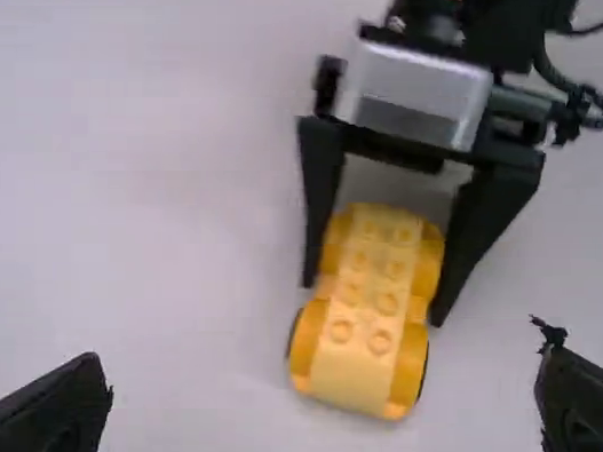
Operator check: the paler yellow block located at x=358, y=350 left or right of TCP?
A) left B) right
B) right
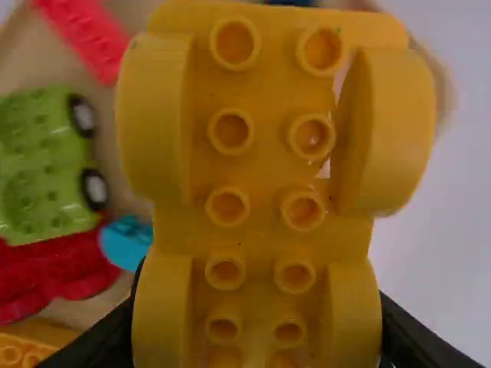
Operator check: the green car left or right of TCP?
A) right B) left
B) left
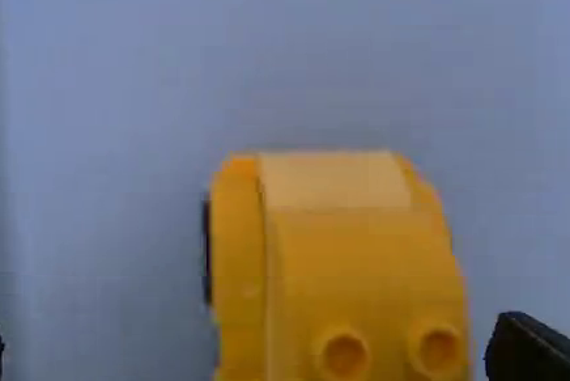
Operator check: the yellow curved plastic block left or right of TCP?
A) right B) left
A) right
